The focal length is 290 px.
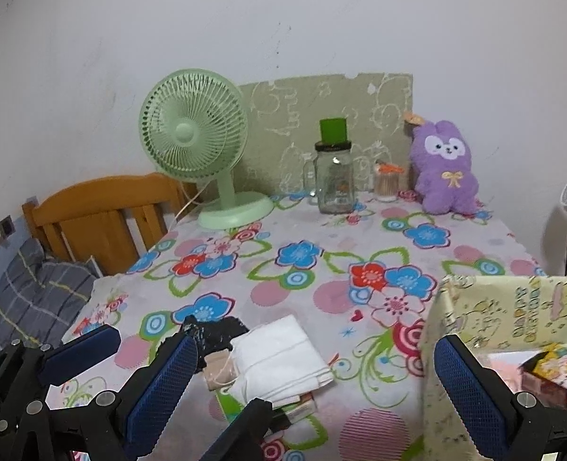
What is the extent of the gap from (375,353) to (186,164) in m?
0.436

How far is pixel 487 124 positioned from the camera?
1.764 feet

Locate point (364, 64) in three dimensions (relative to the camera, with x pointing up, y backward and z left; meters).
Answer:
(0.376, -0.556, -0.169)

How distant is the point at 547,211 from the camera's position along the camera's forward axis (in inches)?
22.58

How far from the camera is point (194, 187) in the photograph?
76.4 centimetres

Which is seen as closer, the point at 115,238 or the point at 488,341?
the point at 488,341

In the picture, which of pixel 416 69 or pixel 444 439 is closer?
pixel 444 439

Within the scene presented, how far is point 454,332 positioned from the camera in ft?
0.504

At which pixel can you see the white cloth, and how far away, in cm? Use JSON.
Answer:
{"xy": [282, 359], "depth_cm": 22.1}

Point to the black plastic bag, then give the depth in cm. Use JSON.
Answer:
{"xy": [219, 333], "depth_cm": 28.2}

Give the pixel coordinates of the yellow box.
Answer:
(459, 309)

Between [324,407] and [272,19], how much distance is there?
2.373ft

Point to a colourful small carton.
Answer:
(563, 375)

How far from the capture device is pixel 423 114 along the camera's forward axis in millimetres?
575

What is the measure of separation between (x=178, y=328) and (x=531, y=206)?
0.874 metres

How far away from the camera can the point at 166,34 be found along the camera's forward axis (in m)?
0.590

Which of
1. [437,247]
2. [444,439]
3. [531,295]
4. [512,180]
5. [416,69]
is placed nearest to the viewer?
[444,439]

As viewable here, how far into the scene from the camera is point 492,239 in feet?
1.342

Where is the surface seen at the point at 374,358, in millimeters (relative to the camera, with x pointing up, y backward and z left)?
(-124, -255, -88)

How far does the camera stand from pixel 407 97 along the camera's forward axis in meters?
0.567

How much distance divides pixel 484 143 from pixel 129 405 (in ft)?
2.526
